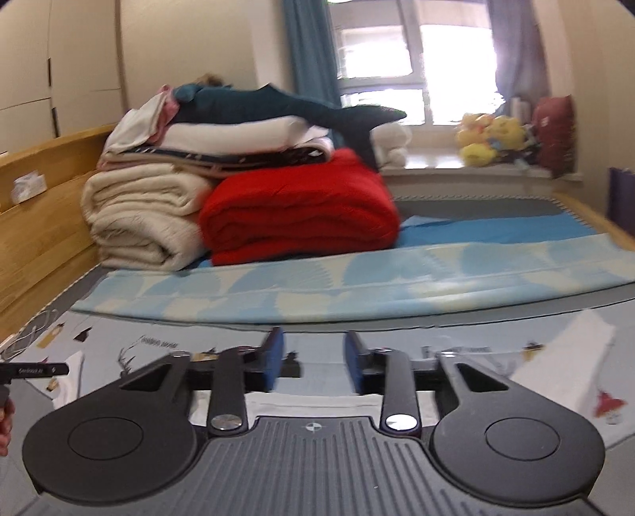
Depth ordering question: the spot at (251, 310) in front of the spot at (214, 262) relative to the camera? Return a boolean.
true
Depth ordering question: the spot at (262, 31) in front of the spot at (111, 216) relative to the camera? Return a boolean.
false
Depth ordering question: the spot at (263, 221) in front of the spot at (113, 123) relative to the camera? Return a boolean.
true
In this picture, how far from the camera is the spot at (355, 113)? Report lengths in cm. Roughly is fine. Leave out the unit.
79
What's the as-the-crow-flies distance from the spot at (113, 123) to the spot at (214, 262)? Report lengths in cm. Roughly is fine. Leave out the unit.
107
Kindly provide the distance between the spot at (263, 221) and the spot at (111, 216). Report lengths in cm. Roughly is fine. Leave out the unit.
61
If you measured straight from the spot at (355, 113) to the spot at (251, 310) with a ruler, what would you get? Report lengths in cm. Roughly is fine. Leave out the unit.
62
